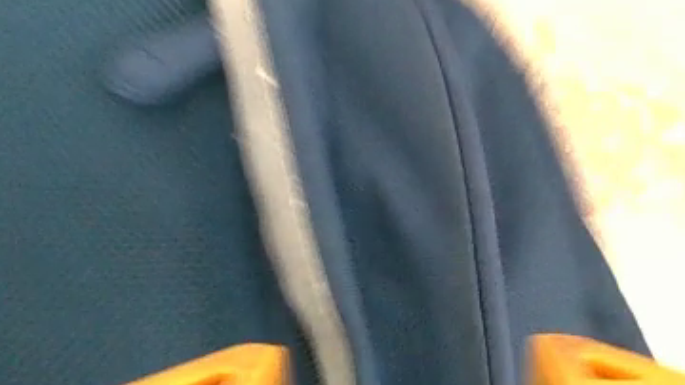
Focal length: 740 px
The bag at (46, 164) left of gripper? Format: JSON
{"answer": true}
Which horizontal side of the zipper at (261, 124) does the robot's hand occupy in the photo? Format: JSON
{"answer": "right"}
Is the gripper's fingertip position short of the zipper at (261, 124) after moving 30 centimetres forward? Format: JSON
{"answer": false}
